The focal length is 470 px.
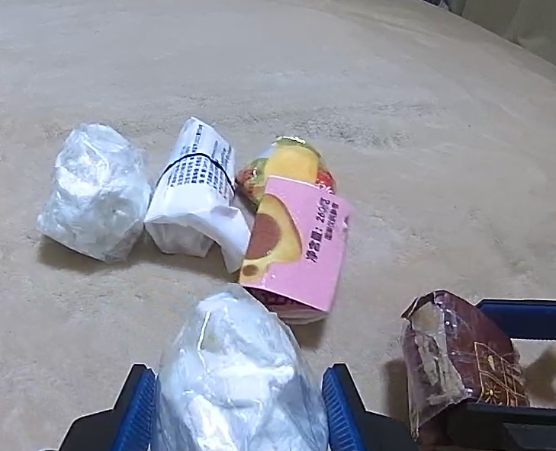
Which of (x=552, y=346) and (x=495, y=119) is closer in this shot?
(x=552, y=346)

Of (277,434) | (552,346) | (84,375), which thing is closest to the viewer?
(277,434)

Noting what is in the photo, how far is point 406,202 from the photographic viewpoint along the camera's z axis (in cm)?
29.2

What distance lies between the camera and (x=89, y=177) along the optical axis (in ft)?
0.63

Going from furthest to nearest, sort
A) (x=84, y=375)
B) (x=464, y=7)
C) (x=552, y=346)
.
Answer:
(x=464, y=7)
(x=552, y=346)
(x=84, y=375)

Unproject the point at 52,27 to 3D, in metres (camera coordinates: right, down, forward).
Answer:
(-0.236, -0.217, 0.432)

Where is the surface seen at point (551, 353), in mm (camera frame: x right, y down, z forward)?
(157, 69, 228)

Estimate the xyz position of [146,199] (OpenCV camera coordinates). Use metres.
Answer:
(-0.058, -0.012, 0.205)

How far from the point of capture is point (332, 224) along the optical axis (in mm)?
212

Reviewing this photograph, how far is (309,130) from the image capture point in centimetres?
33.5

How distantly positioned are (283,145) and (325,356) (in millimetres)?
124

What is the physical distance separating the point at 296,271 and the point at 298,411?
4.02 inches

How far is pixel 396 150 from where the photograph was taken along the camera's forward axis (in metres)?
0.34

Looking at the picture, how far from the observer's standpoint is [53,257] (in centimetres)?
19.9

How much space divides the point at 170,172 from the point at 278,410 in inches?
6.01

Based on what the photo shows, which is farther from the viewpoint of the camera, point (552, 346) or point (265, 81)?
point (265, 81)

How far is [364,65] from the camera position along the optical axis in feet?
1.53

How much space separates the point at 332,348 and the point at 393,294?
2.00 inches

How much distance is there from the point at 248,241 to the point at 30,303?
97 millimetres

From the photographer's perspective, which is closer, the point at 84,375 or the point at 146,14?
the point at 84,375

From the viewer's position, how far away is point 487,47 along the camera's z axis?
0.79m

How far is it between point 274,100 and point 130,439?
12.27 inches

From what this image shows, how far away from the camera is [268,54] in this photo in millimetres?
432
